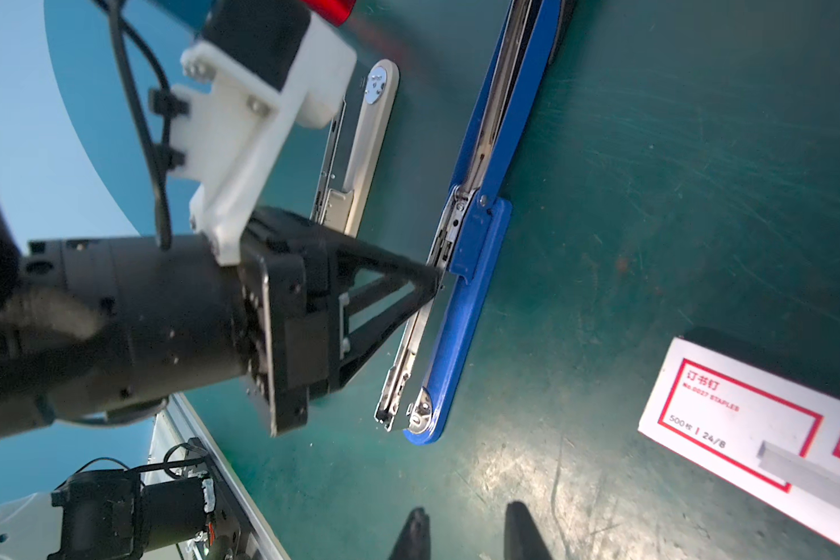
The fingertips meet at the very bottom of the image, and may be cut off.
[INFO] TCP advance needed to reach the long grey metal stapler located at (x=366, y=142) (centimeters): 27.6
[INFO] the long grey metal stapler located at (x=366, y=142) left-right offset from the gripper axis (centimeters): left: 7.3
